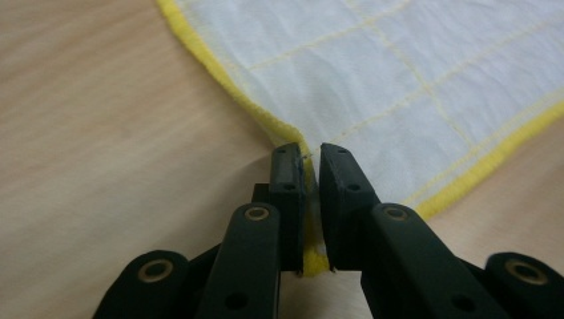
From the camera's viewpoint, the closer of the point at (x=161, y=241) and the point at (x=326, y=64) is the point at (x=161, y=241).
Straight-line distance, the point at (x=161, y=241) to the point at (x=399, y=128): 10.8 cm.
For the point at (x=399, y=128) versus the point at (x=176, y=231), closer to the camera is the point at (x=176, y=231).
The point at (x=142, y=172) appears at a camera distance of 10.9 cm.
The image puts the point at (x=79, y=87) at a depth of 12.0 cm.
